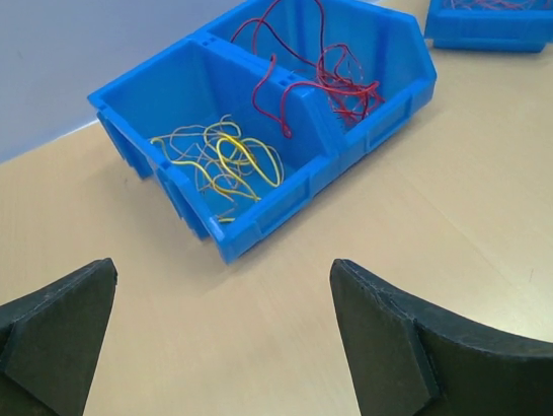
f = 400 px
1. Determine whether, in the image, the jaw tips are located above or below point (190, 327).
above
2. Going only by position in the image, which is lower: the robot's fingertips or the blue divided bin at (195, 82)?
the robot's fingertips
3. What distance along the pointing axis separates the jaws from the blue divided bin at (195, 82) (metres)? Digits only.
0.389
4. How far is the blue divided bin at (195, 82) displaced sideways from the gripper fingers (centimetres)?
left: 4.8
